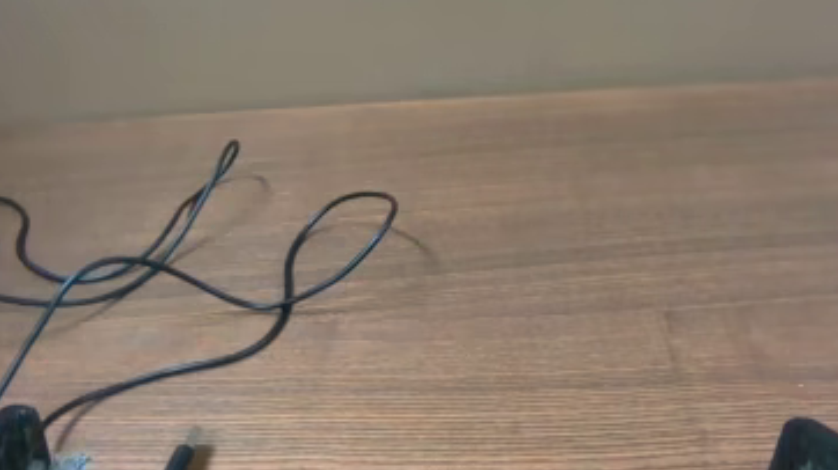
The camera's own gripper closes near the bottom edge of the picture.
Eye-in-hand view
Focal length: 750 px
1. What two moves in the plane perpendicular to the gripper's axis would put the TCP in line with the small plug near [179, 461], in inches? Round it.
4 inches to the left; 7 inches down
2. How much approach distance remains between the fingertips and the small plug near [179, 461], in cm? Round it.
16 centimetres
